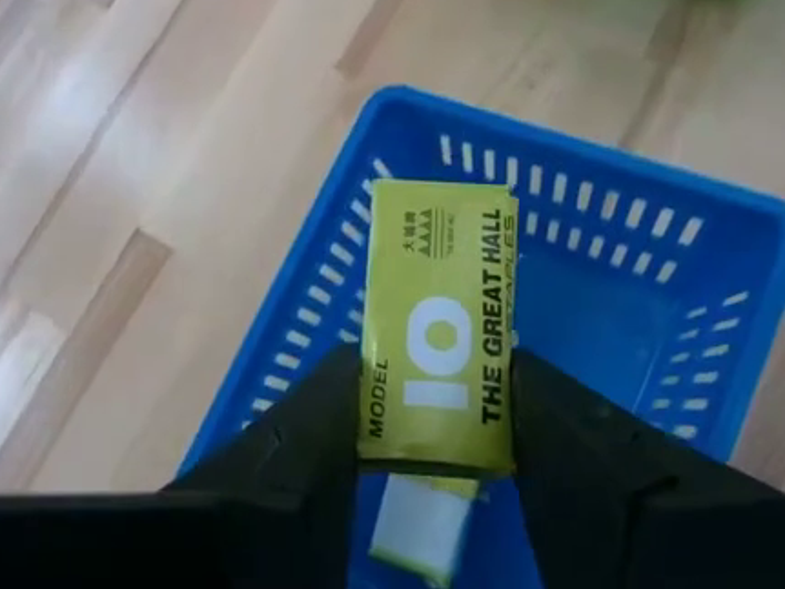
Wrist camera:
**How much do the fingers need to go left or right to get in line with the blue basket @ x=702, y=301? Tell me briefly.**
Roughly 9.7 cm to the right for the blue basket @ x=702, y=301.

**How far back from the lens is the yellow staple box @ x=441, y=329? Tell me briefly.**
Estimated at 9.8 cm.

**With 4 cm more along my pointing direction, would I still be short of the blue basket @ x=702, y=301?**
yes

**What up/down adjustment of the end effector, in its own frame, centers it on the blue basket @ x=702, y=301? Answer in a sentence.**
The TCP, moving up or down in the tool frame to center on the blue basket @ x=702, y=301, needs to go 2.1 cm down.

